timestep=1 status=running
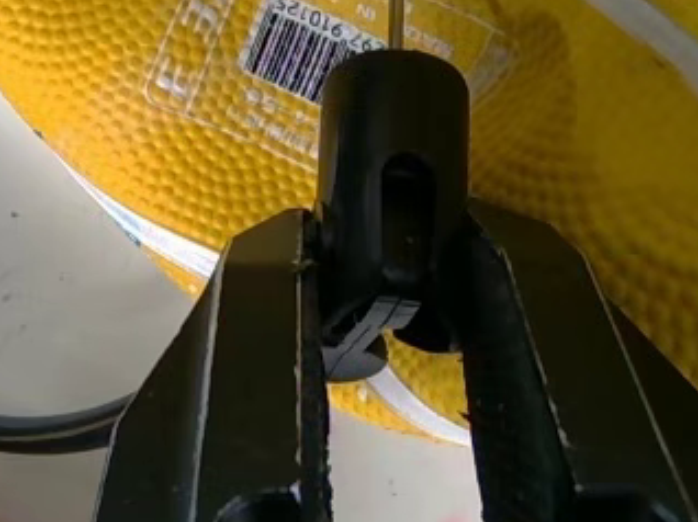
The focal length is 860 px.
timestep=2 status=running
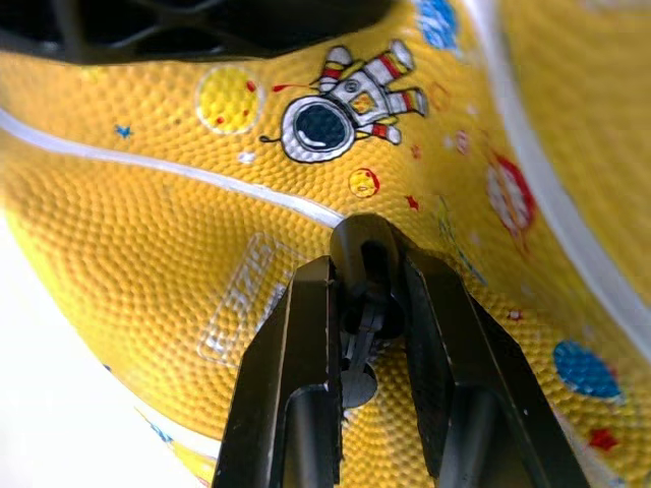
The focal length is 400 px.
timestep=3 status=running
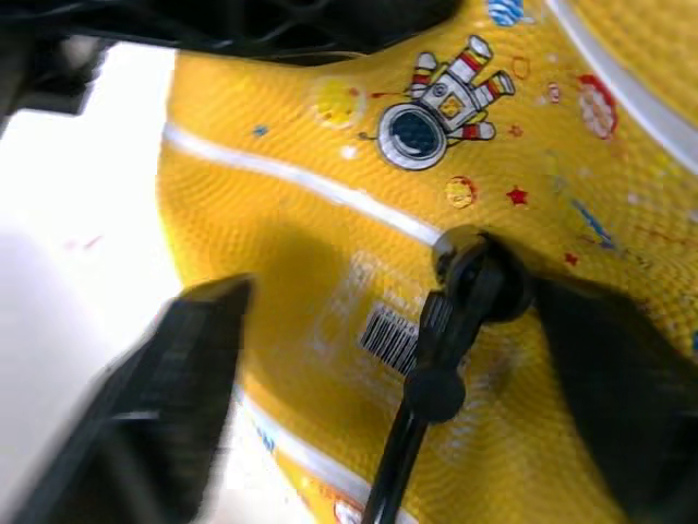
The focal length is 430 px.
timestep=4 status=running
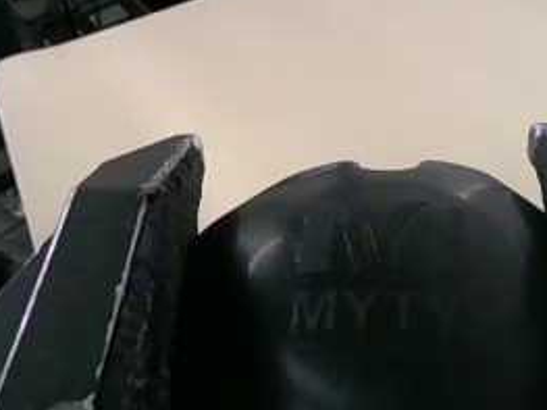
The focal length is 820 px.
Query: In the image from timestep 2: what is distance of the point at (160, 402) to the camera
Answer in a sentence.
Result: The z-distance from the camera to the point at (160, 402) is 0.087 m.
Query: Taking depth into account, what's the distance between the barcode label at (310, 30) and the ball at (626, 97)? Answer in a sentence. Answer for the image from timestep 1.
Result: Between the barcode label at (310, 30) and the ball at (626, 97), the distance is 0.048 m.
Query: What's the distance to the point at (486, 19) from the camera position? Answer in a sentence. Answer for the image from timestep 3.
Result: The distance from the camera to the point at (486, 19) is 0.078 m.
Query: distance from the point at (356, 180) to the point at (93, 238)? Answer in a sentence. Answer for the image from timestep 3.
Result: Going straight from the point at (356, 180) to the point at (93, 238) covers 0.155 m.
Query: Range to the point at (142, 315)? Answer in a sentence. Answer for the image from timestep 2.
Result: The image puts the point at (142, 315) at a depth of 0.084 m.
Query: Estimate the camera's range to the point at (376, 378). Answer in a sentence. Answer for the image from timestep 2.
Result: Looking through the camera, the point at (376, 378) is about 0.091 m away.
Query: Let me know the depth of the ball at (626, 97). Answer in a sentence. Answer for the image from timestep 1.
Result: Along the camera's viewing axis, the ball at (626, 97) is 0.099 m out.
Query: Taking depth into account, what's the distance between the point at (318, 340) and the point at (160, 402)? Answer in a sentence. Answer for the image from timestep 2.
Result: As the crow flies, the point at (318, 340) to the point at (160, 402) is 0.045 m.
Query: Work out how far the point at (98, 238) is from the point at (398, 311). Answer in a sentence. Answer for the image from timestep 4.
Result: The vector from the point at (98, 238) to the point at (398, 311) has a length of 0.027 m.
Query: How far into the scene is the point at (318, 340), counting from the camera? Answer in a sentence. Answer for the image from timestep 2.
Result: The range from the camera to the point at (318, 340) is 0.066 m.
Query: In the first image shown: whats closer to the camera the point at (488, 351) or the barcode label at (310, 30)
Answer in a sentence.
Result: Measured from the camera, the closer of the point at (488, 351) and the barcode label at (310, 30) is the point at (488, 351).
